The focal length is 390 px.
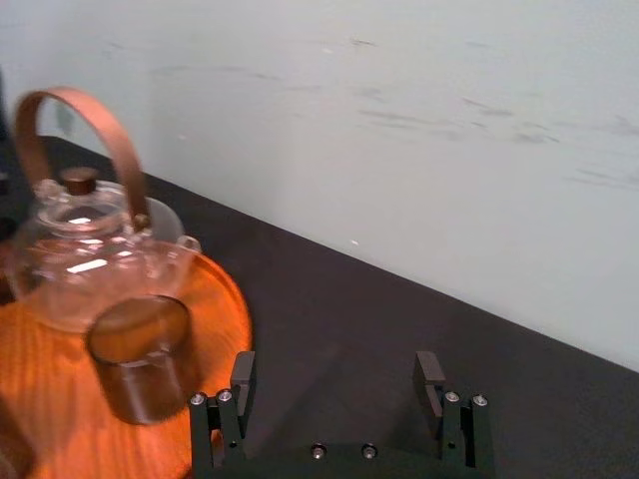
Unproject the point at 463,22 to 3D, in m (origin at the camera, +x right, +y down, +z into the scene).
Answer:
(0.112, -0.176, 0.307)

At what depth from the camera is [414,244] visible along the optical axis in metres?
0.422

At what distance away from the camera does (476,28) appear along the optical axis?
0.304m

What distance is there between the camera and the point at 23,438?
0.256m

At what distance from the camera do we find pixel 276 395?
29.9 cm

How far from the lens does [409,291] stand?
1.377 feet

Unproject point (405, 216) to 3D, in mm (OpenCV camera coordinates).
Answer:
(88, -31, 413)

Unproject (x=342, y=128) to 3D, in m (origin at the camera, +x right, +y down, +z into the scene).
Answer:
(0.022, -0.123, 0.411)

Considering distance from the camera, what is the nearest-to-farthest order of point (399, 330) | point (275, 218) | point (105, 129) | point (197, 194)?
point (105, 129) → point (399, 330) → point (275, 218) → point (197, 194)

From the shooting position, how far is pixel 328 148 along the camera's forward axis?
432 millimetres

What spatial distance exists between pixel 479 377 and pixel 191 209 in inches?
16.81

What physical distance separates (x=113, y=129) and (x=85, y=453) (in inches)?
8.61

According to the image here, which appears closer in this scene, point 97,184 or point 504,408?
point 504,408

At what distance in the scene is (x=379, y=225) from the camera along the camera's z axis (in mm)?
437

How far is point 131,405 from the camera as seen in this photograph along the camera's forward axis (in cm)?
25.4

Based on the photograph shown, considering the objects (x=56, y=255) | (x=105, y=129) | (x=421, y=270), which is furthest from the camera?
(x=421, y=270)

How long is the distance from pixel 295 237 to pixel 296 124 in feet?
0.463

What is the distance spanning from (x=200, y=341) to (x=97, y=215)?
0.442 feet

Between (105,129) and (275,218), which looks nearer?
(105,129)

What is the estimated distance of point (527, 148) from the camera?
1.054 ft

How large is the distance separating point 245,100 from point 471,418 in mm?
432

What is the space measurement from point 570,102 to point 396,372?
0.248m

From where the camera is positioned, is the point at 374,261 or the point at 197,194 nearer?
the point at 374,261
